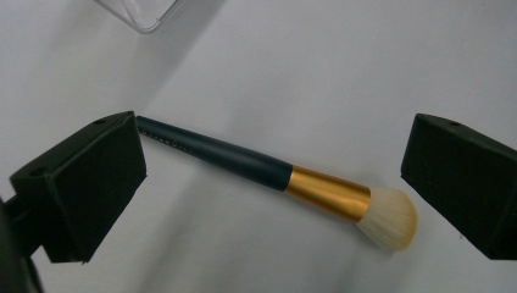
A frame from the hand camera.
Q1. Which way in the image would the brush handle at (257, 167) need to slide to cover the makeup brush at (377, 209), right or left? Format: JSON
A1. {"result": "right"}

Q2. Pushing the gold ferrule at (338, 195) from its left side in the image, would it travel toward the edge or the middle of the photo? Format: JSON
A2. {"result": "the edge"}

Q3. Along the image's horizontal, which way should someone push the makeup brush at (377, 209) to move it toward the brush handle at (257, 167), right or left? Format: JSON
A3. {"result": "left"}

